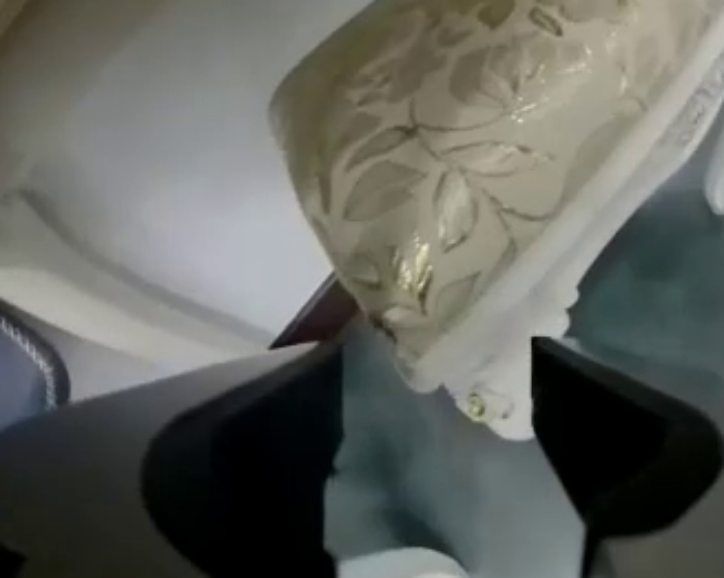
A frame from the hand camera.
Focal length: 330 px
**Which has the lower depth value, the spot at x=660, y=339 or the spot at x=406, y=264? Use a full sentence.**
Between the spot at x=660, y=339 and the spot at x=406, y=264, the one more in the foreground is the spot at x=406, y=264.

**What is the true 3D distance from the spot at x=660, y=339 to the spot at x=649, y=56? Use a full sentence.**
From the spot at x=660, y=339 to the spot at x=649, y=56 it is 40.7 cm.

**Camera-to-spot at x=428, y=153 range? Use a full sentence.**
From the lens, the spot at x=428, y=153 is about 9.8 cm away.

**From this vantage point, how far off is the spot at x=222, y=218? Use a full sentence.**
The camera is separated from the spot at x=222, y=218 by 45.0 cm.

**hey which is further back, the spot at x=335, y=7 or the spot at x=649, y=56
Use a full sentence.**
Comparing the spot at x=649, y=56 and the spot at x=335, y=7, the more distant object is the spot at x=335, y=7.

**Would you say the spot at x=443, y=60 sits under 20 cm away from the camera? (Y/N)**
Y

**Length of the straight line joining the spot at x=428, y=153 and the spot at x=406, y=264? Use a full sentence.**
The Euclidean distance from the spot at x=428, y=153 to the spot at x=406, y=264 measures 3.6 cm.

